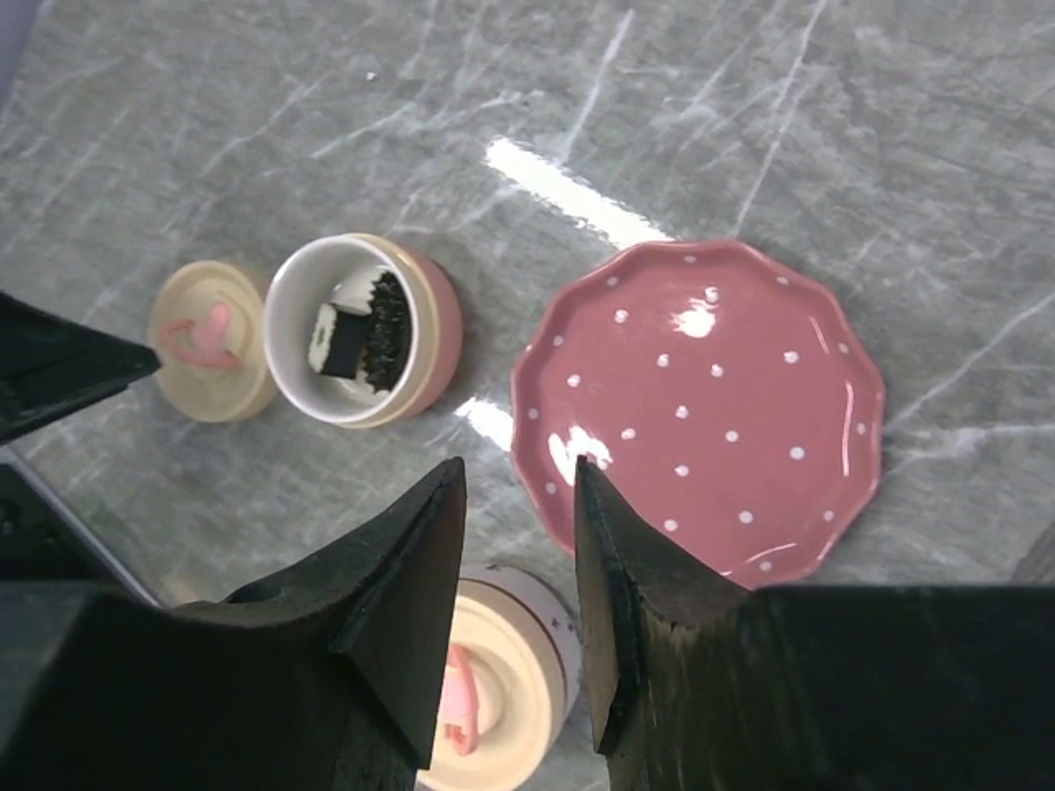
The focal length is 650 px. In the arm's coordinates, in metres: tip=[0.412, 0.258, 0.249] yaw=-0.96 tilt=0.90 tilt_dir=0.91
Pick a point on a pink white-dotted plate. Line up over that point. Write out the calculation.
Pink white-dotted plate: at (701, 369)
Going straight down, the gripper lands at: (675, 414)
Gap right in the picture ≈ 0.013 m
Gap up in the picture ≈ 0.024 m
Picture right, in the arm's axes = (cos(yaw), sin(yaw)) = (cos(-0.96), sin(-0.96)) = (0.574, -0.819)
Picture up, in the arm's axes = (-sin(yaw), cos(yaw)) = (0.819, 0.574)
Move = gap right × picture right + gap up × picture up = 0.013 × (0.574, -0.819) + 0.024 × (0.819, 0.574) = (0.027, 0.003) m
New position = tip + move = (0.412, 0.258) + (0.027, 0.003) = (0.439, 0.261) m
Length of the move = √(0.027² + 0.003²) = 0.027 m
Lined up before the move (within 0.02 m)? 0.027 ≥ 0.02, so no
